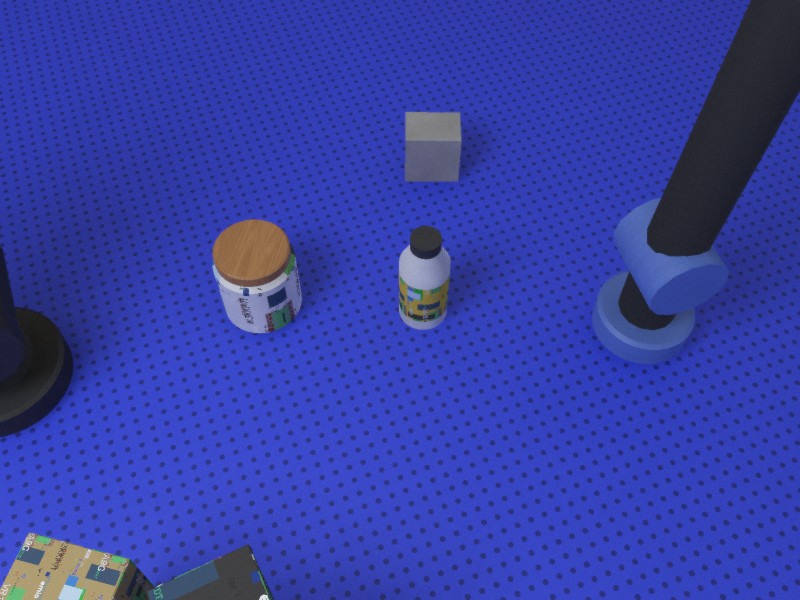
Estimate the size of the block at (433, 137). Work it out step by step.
Real span ≈ 7.9 cm
Edge pixels: (433, 112), (433, 181)
Span in pixels = 181 − 112 = 69 px
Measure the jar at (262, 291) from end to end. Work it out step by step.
Real span ≈ 11.5 cm
Edge pixels: (241, 221), (274, 330)
Span in pixels = √((274 − 241)² + (330 − 221)²) = 114 px
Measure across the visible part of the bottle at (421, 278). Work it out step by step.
Real span ≈ 4.7 cm
Edge pixels: (399, 278), (448, 278)
Span in pixels = 448 − 399 = 49 px
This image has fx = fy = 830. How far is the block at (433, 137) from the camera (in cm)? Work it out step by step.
Distance = focal length × real span / span in pixels = 830 × 7.9 / 69 = 95.0 cm
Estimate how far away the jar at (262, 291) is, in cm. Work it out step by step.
Distance = focal length × real span / span in pixels = 830 × 11.5 / 114 = 83.7 cm
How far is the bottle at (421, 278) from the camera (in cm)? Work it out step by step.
Distance = focal length × real span / span in pixels = 830 × 4.7 / 49 = 79.6 cm
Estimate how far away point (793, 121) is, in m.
1.030
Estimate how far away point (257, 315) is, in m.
0.819
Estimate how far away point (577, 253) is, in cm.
91.2
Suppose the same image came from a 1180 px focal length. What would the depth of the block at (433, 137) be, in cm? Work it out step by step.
Distance = focal length × real span / span in pixels = 1180 × 7.9 / 69 = 135.1 cm
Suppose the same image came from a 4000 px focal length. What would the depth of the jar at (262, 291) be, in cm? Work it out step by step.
Distance = focal length × real span / span in pixels = 4000 × 11.5 / 114 = 403.5 cm
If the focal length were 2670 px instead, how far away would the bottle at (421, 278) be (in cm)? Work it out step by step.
Distance = focal length × real span / span in pixels = 2670 × 4.7 / 49 = 256.1 cm
